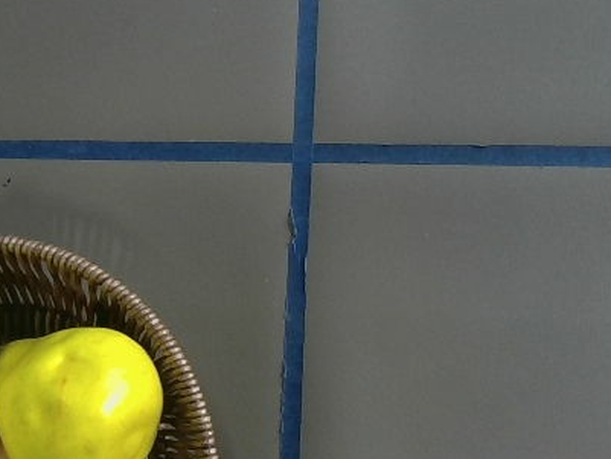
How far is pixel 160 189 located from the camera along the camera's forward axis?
0.370 metres

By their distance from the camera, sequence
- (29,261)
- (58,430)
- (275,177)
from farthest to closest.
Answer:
(275,177) → (29,261) → (58,430)

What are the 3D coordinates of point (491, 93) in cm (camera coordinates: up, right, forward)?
(6.7, 9.2, 34.7)

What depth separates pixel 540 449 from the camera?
33.2 cm

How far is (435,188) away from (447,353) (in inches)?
3.21

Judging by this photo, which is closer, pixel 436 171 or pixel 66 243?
pixel 436 171

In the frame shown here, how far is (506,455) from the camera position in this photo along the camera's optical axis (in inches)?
13.14

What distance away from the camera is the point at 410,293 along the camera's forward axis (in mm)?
346

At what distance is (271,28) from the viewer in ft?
1.204

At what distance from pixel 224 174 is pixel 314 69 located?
7.1cm

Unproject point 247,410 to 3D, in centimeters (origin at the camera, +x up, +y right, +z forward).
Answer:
(-9.2, -2.9, 35.4)

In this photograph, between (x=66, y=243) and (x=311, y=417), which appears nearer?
(x=311, y=417)

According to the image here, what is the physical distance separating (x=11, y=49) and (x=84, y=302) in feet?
0.485

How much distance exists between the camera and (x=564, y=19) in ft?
1.128

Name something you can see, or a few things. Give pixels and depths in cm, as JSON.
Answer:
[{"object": "yellow-green pear", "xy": [76, 412], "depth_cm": 28.2}]

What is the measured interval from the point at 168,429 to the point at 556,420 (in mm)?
186

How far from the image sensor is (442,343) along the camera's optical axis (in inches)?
13.48

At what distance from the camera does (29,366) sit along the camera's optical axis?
0.295 m
